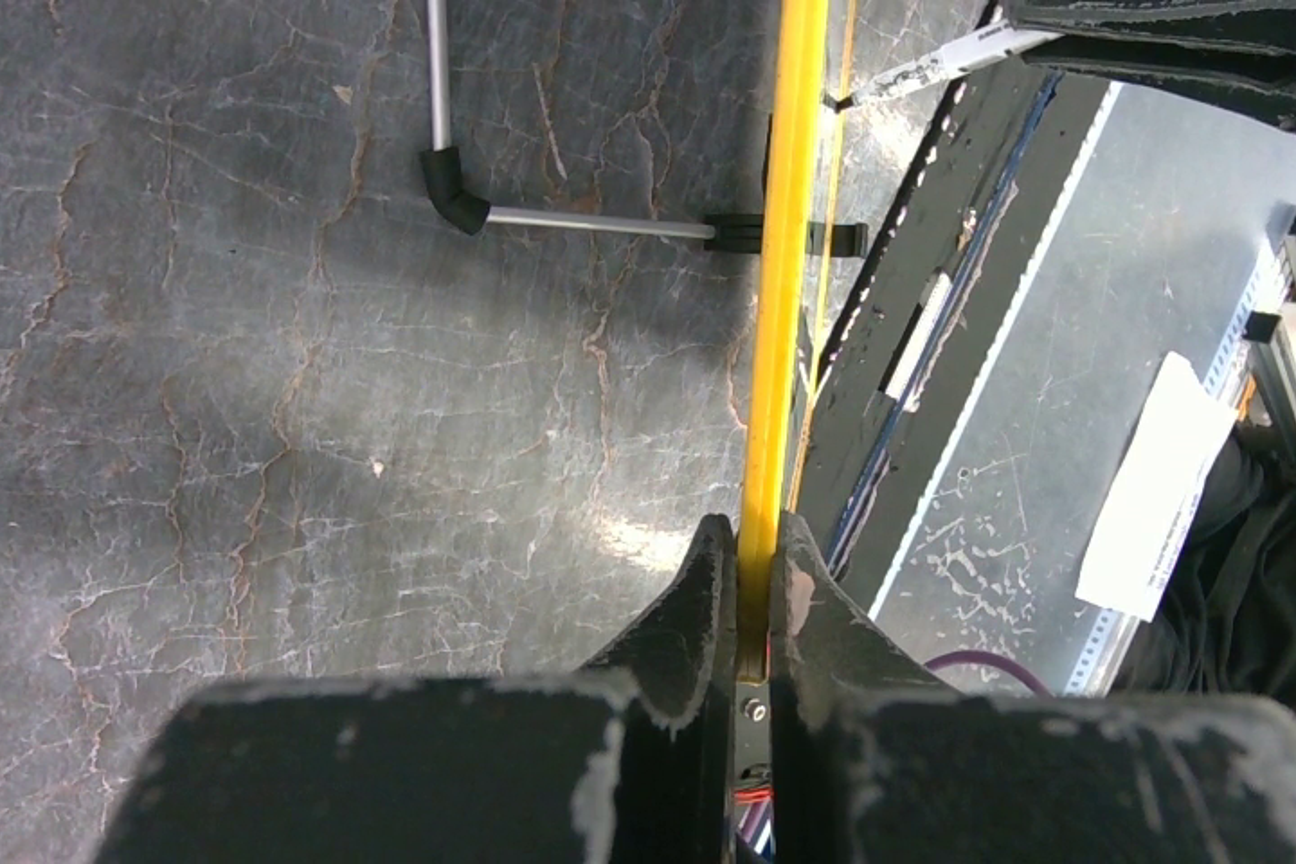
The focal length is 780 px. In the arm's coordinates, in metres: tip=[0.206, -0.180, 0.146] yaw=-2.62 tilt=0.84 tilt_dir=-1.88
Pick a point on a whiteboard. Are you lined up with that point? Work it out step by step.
Whiteboard: pixel (787, 216)
Spot straight below the gripper: (478, 378)
Error right in the picture: about -0.013 m (measured in the arm's xy plane; from this camera angle, the point appears right of the landing spot)
Error up in the picture: about 0.059 m
Picture right, in the arm's axes = (cos(yaw), sin(yaw)) = (cos(-2.62), sin(-2.62)) = (-0.867, -0.498)
Picture up, in the arm's axes = (-sin(yaw), cos(yaw)) = (0.498, -0.867)
Move = error right * picture right + error up * picture up = -0.013 * (-0.867, -0.498) + 0.059 * (0.498, -0.867) = (0.041, -0.045) m
Target = tip + move = (0.206, -0.180) + (0.041, -0.045) = (0.247, -0.225) m
Length of the move = sqrt(0.041^2 + (-0.045)^2) = 0.061 m
Lined up (within 0.02 m)? 0.061 >= 0.02, so no
